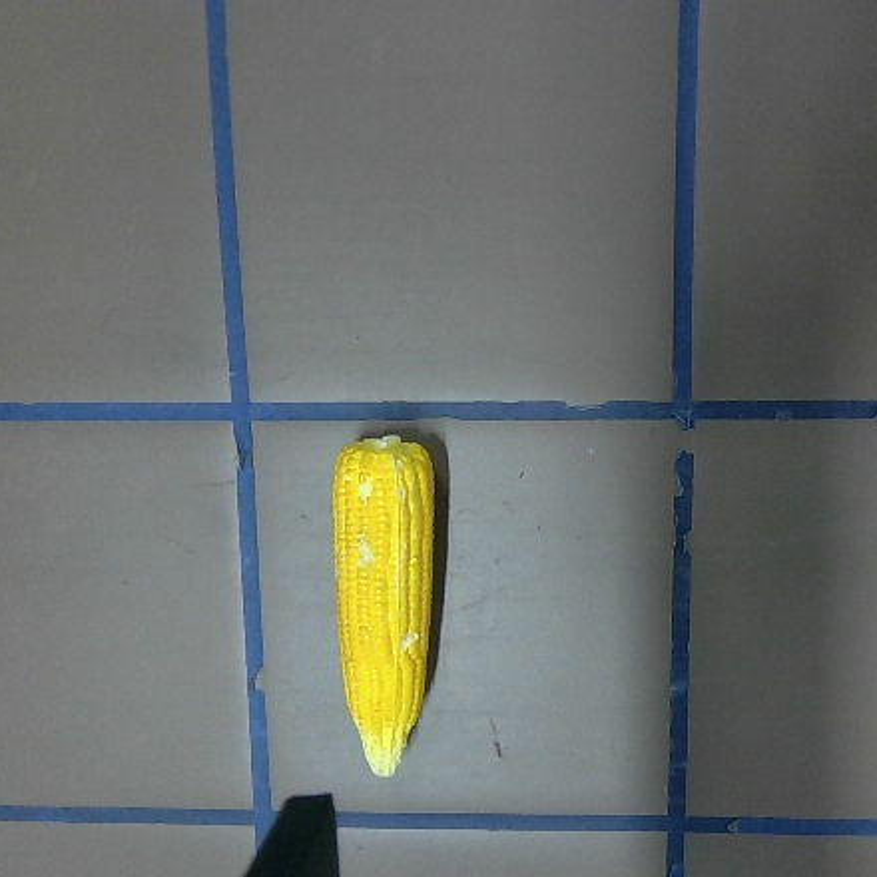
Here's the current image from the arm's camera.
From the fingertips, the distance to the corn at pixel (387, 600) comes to 0.330 m.
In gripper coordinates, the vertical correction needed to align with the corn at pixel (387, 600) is 0.040 m down.
